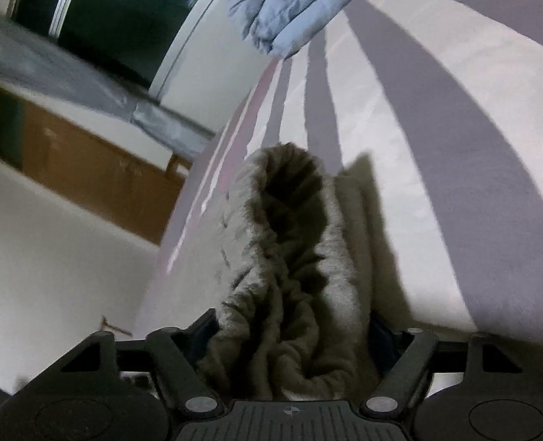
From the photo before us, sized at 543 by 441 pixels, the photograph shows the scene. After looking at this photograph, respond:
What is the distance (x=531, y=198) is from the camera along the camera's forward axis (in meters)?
0.08

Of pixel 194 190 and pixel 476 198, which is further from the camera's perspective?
pixel 194 190

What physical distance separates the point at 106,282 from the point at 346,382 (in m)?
2.64

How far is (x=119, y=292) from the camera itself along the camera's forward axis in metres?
2.31

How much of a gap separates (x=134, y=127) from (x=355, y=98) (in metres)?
1.88

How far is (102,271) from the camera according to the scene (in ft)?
7.57

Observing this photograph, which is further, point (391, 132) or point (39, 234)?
point (39, 234)

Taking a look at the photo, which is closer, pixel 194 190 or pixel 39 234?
pixel 194 190

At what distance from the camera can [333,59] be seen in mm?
345

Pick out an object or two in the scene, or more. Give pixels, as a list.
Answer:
- pants [288, 262]

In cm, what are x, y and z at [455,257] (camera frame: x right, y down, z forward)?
(6.9, 1.3, 10.0)

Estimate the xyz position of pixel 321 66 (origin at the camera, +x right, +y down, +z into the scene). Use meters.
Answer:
(0.064, -0.209, 0.375)

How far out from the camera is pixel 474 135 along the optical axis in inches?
4.49

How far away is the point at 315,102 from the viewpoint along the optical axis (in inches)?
12.82

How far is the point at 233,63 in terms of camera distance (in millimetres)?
1477

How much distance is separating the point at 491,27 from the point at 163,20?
1741mm

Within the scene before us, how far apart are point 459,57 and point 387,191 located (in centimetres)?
10.2

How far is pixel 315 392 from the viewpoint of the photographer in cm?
9.1
